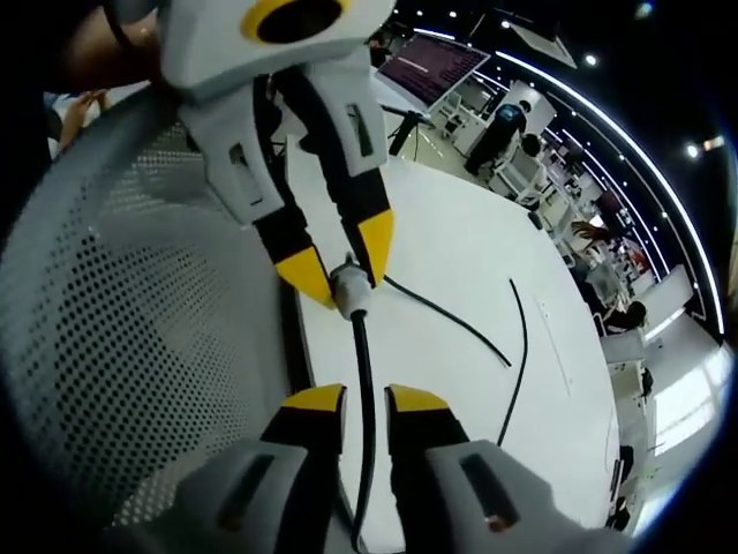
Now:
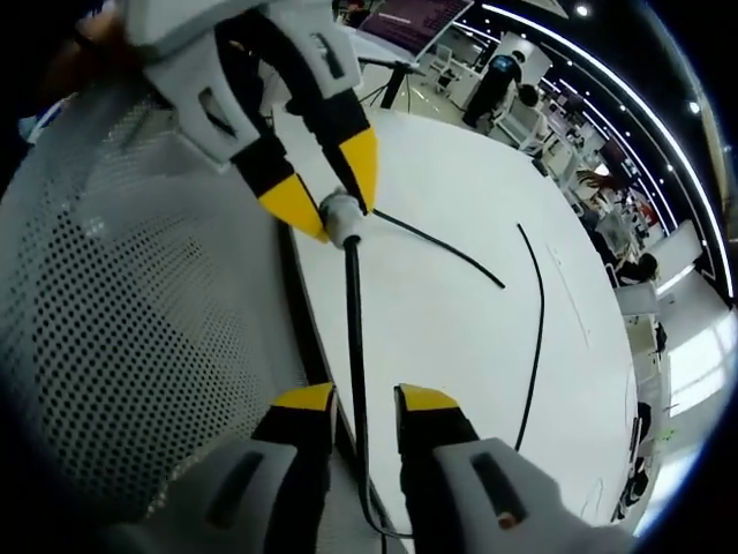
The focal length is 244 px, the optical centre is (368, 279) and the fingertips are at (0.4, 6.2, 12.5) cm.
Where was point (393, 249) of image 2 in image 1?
[390, 311]
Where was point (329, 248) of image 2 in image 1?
[334, 315]
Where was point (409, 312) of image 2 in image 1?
[399, 365]
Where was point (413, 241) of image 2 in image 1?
[407, 303]
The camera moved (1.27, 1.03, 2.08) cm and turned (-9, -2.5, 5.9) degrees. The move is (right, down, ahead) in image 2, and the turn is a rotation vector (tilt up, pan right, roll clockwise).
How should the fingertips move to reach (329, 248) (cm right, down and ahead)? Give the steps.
In image 1: (334, 315)
Lens distortion: too large to triangulate
Depth by eye ≈ 27.9 cm
Right of the camera ≈ -4.6 cm
Down from the camera ≈ -3.6 cm
From the fingertips = (right, down, depth) − fingertips = (-4.6, -3.6, 27.9) − (0.4, 6.2, 12.5) = (-5.0, -9.8, 15.4) cm
If I closed now, would that point be between the fingertips? no
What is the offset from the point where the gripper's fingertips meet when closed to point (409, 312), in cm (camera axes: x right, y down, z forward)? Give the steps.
In image 1: (399, 365)
Lens distortion: small
With the camera's turn undone = (399, 365) rotated by (9, 2.5, -5.9) degrees = (415, 320)
Shift in y = 320 − 312 = 8 px, too small to triangulate
Depth by eye ≈ 27.8 cm
Right of the camera = (x − centre x) × depth / focal length = (409 − 368) × 27.8 / 244 = 4.7 cm
Down from the camera = (y − centre y) × depth / focal length = (312 − 279) × 27.8 / 244 = 3.8 cm
From the fingertips = (right, down, depth) − fingertips = (4.7, 3.8, 27.8) − (0.4, 6.2, 12.5) = (4.3, -2.4, 15.3) cm
If I closed now, would that point be between the fingertips? no
